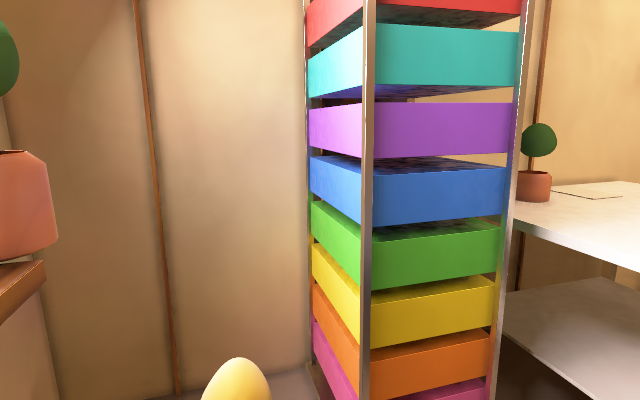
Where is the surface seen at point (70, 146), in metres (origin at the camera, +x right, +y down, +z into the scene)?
(-0.800, -0.171, 1.174)

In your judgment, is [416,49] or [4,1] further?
[4,1]

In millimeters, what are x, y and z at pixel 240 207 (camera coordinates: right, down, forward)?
(-297, 28, 1368)

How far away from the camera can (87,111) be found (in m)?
1.17

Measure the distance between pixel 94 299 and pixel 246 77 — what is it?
945 mm

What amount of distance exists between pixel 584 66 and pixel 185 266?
1.95 m

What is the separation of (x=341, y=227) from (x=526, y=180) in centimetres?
81.5

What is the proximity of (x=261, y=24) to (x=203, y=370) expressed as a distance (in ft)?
4.34

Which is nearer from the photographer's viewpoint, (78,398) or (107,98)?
(107,98)

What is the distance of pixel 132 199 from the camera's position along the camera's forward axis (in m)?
1.26

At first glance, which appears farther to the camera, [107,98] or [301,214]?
[301,214]

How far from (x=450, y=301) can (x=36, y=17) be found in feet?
4.79

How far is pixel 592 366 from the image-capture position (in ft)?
3.97

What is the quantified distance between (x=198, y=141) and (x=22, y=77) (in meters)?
0.53

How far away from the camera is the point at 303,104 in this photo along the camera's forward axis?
1.36 m

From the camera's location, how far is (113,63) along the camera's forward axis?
3.813 ft

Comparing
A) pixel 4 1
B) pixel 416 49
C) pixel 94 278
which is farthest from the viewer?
pixel 94 278

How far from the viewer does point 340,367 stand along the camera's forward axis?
4.035 feet

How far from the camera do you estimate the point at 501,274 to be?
103.2 centimetres

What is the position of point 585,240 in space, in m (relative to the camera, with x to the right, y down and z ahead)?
(0.705, 0.108, 0.973)

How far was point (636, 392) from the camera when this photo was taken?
3.588 ft

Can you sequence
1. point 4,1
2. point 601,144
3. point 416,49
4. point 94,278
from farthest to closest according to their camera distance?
point 601,144
point 94,278
point 4,1
point 416,49

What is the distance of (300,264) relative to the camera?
58.40 inches
